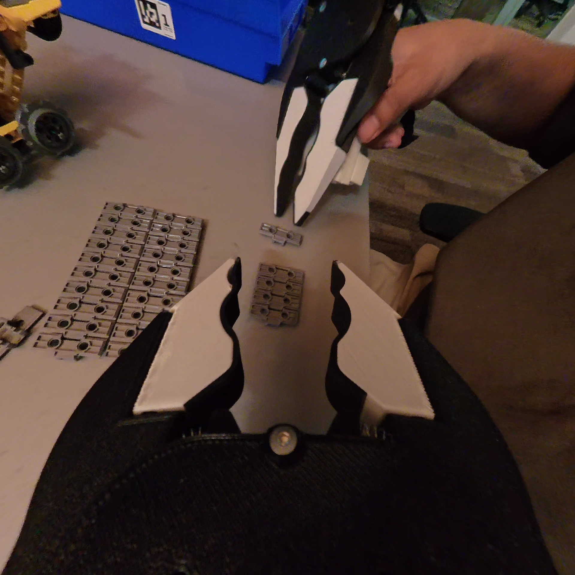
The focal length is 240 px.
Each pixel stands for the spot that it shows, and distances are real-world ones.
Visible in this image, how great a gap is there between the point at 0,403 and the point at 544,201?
0.397m

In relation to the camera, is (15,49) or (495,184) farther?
(495,184)

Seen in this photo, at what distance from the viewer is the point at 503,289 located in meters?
0.190

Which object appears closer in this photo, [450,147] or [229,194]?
[229,194]

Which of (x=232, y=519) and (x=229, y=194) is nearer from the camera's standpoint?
(x=232, y=519)

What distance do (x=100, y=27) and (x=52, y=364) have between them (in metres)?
0.413

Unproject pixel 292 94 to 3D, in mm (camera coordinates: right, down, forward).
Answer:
(4, -162, 202)

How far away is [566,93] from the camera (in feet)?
0.765

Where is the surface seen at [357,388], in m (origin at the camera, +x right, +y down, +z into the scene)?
(0.019, 0.028, 0.067)

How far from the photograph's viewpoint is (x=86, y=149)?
0.220 metres

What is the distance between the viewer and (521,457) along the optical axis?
0.471 ft

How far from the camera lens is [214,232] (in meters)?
0.211

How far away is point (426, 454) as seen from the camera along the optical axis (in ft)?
0.175

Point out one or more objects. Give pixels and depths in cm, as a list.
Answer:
- single grey track link (281, 234): 22.1 cm
- blue bin (217, 28): 27.4 cm
- yellow wheeled model (18, 93): 20.1 cm

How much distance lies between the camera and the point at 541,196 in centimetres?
20.0

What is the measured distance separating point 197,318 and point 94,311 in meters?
0.115

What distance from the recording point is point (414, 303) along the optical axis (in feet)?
0.999

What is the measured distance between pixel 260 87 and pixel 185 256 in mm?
274
